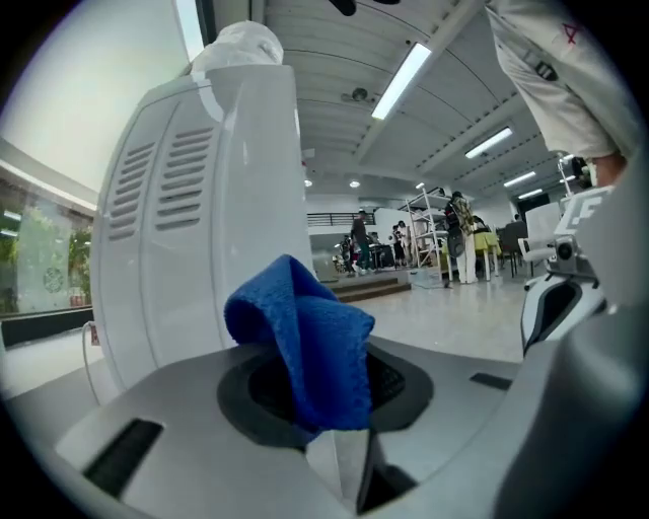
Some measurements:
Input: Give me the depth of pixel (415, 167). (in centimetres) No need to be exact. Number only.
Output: 341
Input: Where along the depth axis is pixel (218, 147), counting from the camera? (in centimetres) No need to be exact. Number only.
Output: 11
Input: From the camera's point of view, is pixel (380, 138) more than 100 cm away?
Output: Yes
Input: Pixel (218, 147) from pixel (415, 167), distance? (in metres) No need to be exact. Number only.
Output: 4.77
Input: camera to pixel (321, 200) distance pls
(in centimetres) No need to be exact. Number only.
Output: 498
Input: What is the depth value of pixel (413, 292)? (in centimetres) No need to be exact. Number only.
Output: 211
